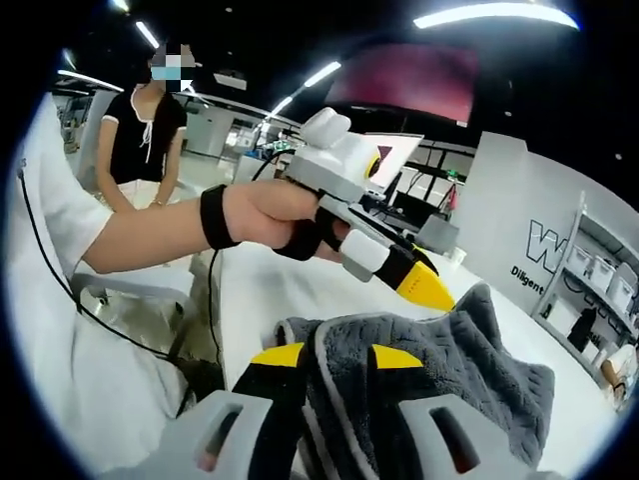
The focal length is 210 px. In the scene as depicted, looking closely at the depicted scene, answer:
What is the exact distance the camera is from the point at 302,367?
0.085m

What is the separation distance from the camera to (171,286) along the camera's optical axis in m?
0.269

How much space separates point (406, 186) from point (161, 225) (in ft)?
14.598

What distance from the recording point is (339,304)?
0.744 feet

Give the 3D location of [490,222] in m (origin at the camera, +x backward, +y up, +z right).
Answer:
(-2.105, 0.347, 2.058)

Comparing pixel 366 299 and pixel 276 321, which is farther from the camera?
pixel 366 299

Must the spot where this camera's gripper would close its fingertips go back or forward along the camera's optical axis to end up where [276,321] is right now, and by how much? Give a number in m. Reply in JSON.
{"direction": "forward", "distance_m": 0.037}

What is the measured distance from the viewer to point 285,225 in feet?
0.636

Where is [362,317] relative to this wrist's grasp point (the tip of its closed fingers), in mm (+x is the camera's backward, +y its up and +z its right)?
(-47, -3, 18)

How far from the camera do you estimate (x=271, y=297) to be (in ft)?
0.627

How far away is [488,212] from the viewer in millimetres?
2133

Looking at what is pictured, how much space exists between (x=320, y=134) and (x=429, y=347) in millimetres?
209

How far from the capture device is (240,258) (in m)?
0.231

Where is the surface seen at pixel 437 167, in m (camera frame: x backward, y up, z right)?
(-3.468, 1.582, 2.089)

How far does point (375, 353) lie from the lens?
0.095m

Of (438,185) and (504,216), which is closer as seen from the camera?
(504,216)

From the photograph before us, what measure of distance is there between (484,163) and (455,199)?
2.361ft

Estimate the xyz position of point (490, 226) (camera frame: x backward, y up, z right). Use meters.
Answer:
(-2.101, 0.295, 2.049)

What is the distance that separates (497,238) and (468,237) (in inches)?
16.50

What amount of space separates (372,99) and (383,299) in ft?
2.212

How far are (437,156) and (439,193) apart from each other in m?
0.791

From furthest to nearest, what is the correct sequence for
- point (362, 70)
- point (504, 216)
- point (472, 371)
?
1. point (504, 216)
2. point (362, 70)
3. point (472, 371)

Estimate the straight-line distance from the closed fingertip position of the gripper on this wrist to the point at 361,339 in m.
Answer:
0.037

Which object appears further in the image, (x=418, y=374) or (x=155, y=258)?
(x=155, y=258)

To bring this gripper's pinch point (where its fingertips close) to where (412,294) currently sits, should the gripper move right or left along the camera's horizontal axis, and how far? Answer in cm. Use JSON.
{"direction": "right", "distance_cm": 5.4}

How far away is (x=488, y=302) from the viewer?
0.714ft

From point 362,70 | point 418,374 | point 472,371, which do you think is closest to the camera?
point 418,374
